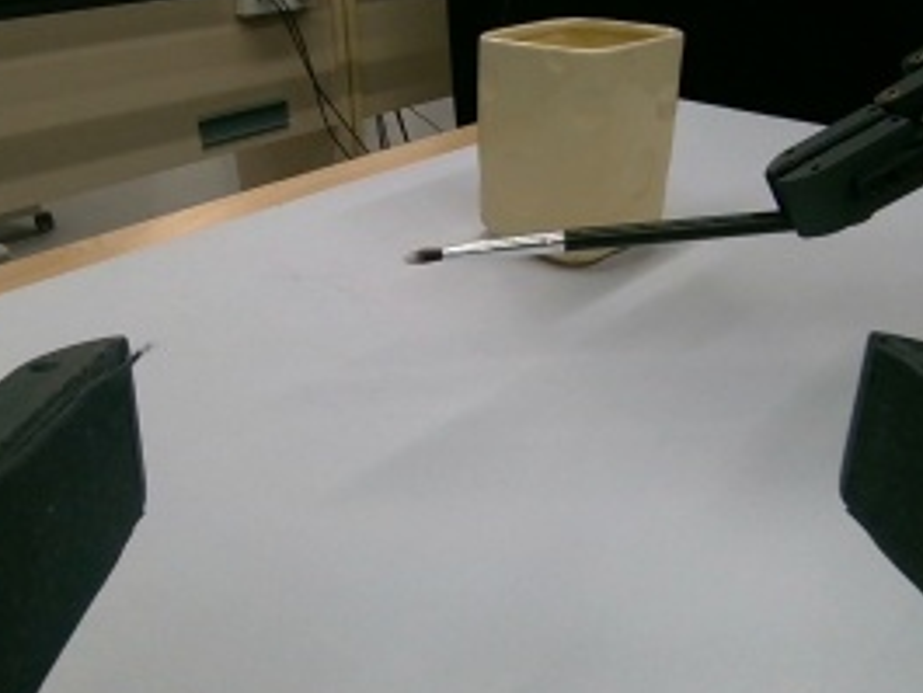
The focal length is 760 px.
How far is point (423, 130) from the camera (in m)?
2.017
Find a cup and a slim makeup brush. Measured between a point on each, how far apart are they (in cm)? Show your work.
Cup: at (579, 74), depth ~ 33.9 cm
Slim makeup brush: at (604, 238), depth ~ 25.5 cm
Offset in the image plane ~ 8.4 cm
Depth offset = 33.9 - 25.5 = 8.4 cm
Straight-line distance = sqrt(offset in the image plane**2 + depth offset**2) = sqrt(8.4**2 + 8.4**2) = 11.9 cm
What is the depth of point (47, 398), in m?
0.076
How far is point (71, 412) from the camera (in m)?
0.077
